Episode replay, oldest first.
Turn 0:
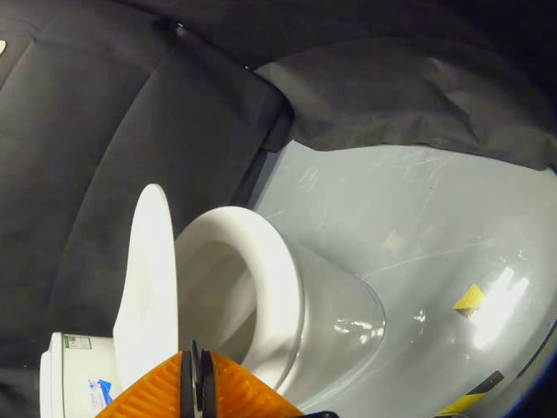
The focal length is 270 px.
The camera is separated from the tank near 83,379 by 12.4 in.
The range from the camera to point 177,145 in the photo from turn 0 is 26.3 in.
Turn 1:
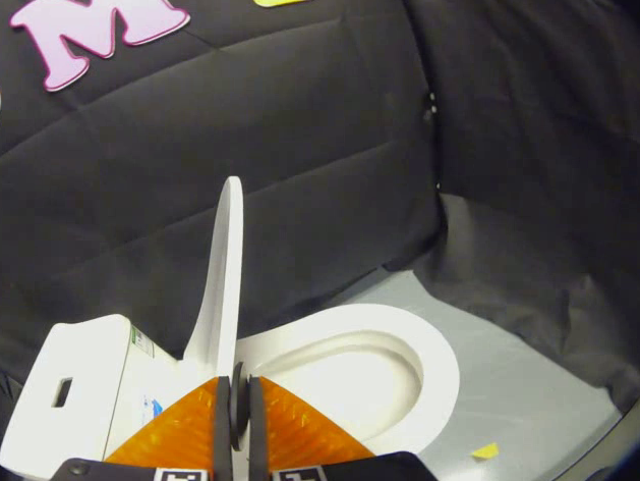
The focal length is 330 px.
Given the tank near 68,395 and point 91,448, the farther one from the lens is the tank near 68,395.
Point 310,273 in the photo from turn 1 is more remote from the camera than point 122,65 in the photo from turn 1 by 17.1 in.
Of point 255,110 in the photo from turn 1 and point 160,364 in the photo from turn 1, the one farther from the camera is point 255,110 in the photo from turn 1.
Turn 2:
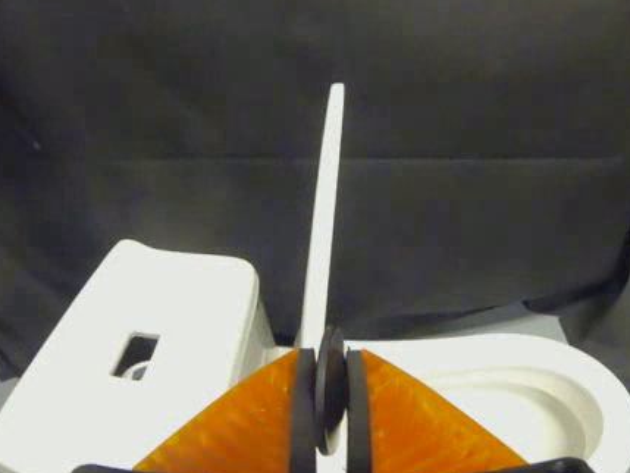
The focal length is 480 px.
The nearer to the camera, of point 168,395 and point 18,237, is point 168,395.
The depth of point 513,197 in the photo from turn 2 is 33.7 in.
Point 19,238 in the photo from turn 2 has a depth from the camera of 35.4 in.
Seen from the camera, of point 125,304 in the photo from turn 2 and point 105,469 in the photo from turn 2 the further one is point 125,304 in the photo from turn 2.
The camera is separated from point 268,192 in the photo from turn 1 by 30.0 in.
